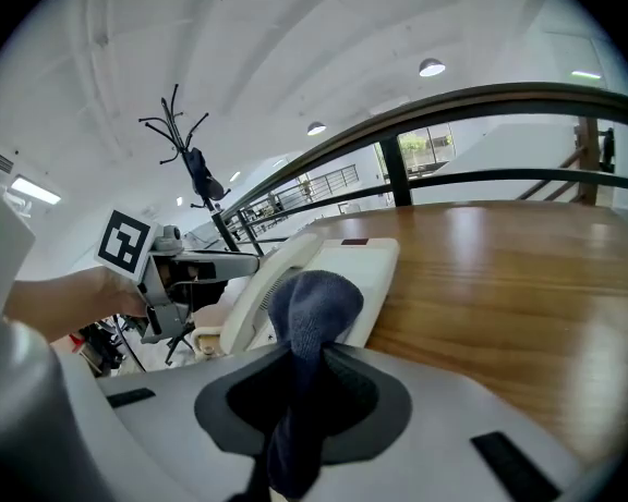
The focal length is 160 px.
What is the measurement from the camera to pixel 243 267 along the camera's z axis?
0.20 meters

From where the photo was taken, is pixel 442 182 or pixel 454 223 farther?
pixel 442 182

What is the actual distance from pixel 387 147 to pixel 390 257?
0.50 meters

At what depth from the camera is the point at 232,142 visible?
412.4cm

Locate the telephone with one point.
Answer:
[352, 266]

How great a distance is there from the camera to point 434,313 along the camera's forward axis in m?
0.15

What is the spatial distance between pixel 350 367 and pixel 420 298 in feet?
0.52

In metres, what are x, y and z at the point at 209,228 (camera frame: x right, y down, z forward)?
(-1.340, -0.310, 1.902)

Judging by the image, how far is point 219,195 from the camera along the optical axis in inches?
34.44

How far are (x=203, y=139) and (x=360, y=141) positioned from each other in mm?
5149

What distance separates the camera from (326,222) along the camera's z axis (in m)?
0.66

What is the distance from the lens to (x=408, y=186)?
505mm

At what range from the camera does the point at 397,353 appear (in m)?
0.13

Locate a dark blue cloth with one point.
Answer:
(311, 305)

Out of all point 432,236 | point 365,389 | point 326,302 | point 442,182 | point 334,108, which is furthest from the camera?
point 334,108

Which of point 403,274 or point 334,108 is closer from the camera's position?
point 403,274

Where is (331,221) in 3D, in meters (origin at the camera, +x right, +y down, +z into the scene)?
(0.071, -0.117, 0.649)

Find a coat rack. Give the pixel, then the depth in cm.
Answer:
(180,144), 67.7 cm

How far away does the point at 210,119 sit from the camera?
3388 mm

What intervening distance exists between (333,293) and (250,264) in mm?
145
